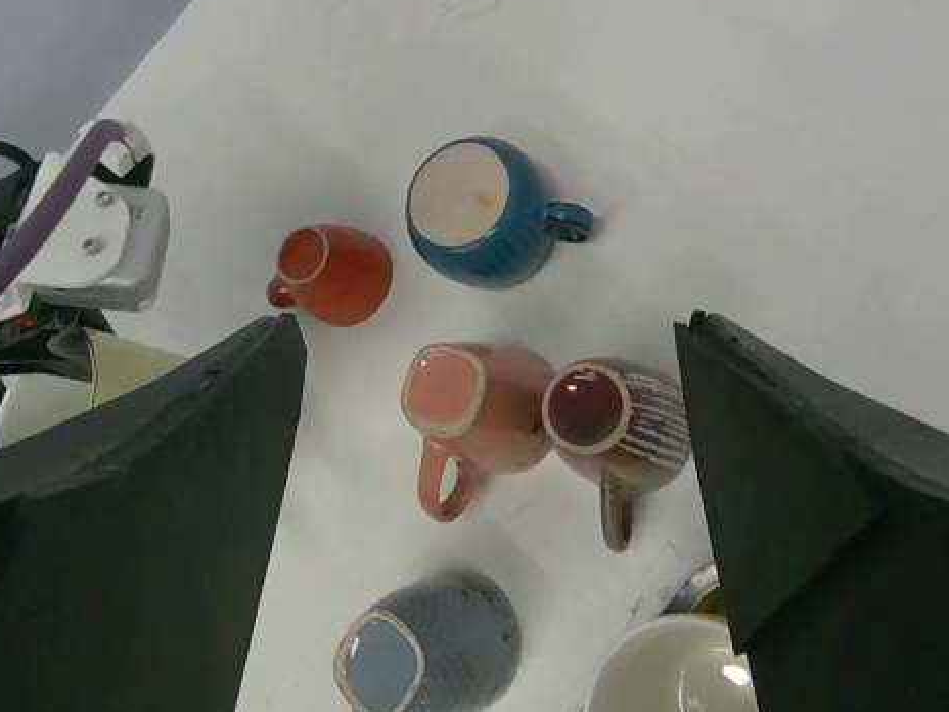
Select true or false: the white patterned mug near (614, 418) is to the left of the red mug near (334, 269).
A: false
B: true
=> A
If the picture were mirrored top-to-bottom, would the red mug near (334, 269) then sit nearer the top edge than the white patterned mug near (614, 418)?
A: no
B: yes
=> A
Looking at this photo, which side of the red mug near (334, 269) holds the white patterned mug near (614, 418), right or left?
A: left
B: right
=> B
